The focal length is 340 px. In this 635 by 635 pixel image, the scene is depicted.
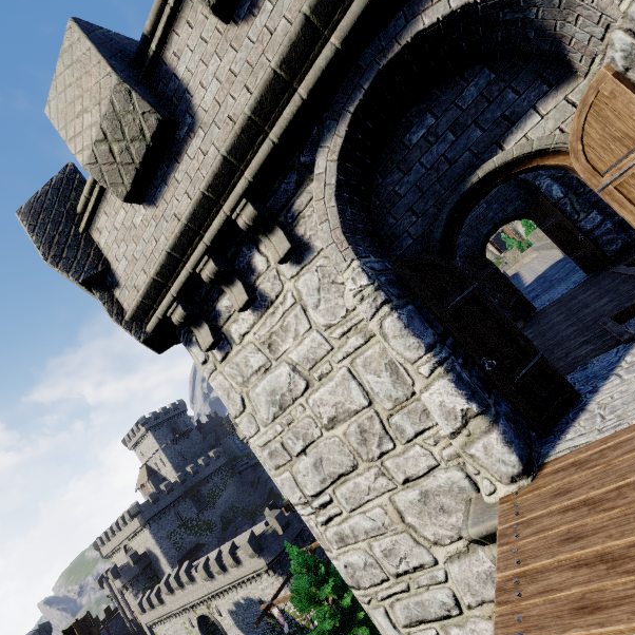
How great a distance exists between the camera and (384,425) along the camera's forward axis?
4207 mm

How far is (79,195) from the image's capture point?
597 centimetres

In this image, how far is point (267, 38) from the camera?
142 inches

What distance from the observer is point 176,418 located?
79.3 m

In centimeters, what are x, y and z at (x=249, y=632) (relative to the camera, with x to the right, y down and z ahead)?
(-777, 3607, 3808)

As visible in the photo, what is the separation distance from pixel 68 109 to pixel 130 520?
235 ft

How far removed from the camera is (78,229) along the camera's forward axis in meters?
5.76

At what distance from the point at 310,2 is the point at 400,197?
7.63 ft

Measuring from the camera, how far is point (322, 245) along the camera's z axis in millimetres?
4156

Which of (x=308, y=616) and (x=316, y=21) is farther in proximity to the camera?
(x=308, y=616)

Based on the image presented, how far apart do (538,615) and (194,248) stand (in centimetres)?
503

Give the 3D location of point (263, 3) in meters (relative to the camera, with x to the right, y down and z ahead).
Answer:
(-0.56, -3.25, 3.56)

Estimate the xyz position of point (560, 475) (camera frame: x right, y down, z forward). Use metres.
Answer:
(2.24, 1.46, 3.07)

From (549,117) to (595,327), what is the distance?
371 centimetres

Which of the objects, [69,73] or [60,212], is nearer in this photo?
[69,73]

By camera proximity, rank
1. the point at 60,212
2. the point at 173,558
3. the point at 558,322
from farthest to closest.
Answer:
the point at 173,558, the point at 558,322, the point at 60,212

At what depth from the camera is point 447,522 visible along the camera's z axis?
4003mm

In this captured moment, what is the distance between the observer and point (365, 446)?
439cm

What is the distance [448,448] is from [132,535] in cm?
7514

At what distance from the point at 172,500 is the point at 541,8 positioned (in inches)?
2957

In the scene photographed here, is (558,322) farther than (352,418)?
Yes

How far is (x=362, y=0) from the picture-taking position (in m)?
3.15

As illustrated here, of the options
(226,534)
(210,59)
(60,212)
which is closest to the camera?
(210,59)
